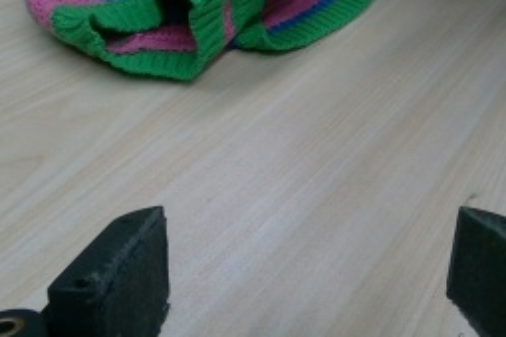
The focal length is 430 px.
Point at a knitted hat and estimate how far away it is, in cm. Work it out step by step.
Location: (153, 20)
Endpoints: (42, 24), (342, 24)
Apparent size = 342 - 42 = 300 px
Actual size ~ 15.5 cm
Distance = focal length * actual size / apparent size = 430 * 15.5 / 300 = 22.2 cm
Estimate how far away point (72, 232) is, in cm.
15.6
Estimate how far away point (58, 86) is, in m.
0.201
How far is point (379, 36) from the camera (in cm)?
24.1
